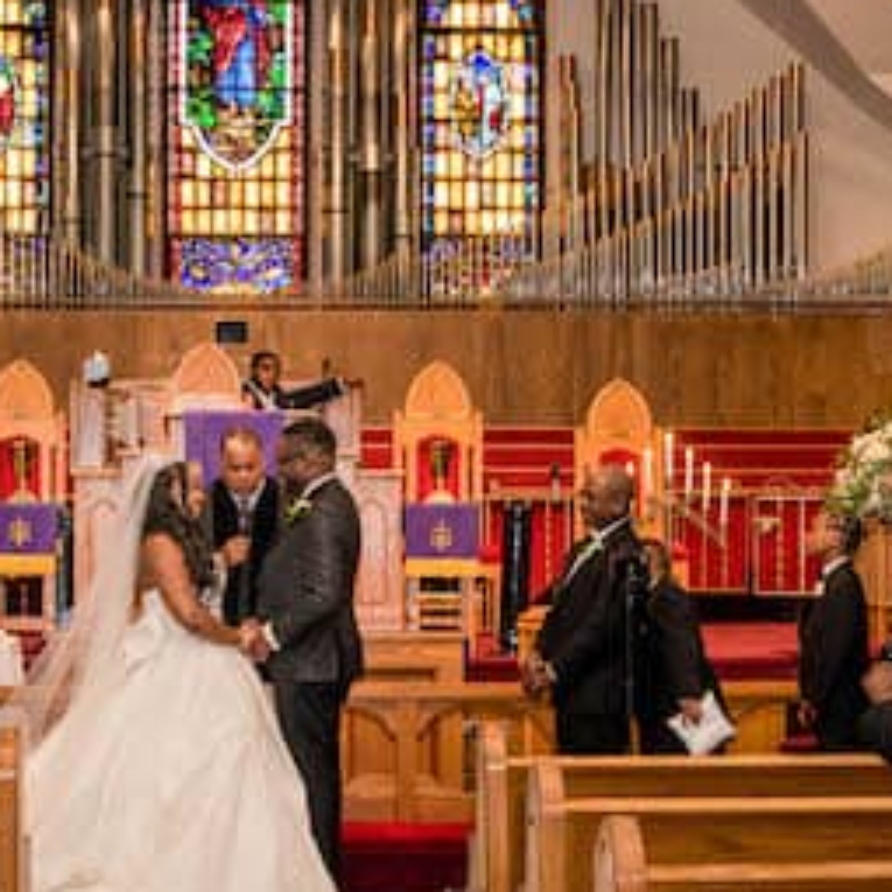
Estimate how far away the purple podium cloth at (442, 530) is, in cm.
1060.2
